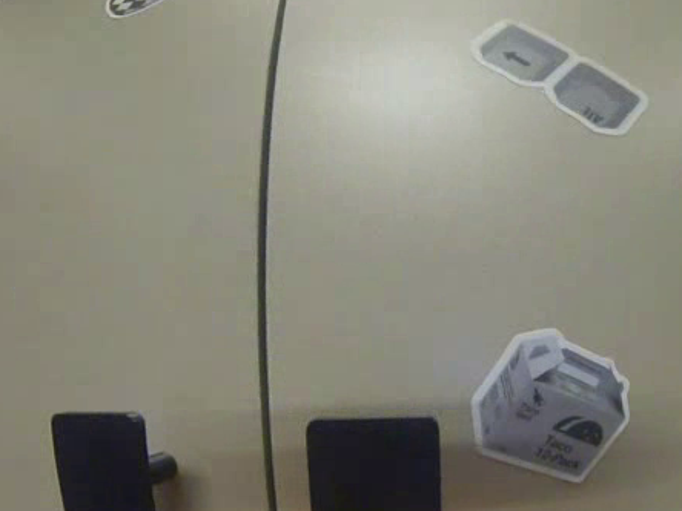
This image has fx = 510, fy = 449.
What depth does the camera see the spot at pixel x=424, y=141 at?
0.161 m
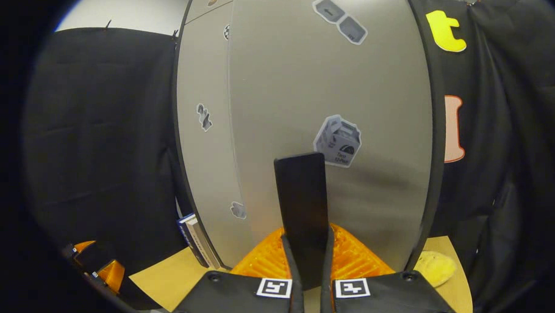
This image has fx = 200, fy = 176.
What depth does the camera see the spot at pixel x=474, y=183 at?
0.152 m
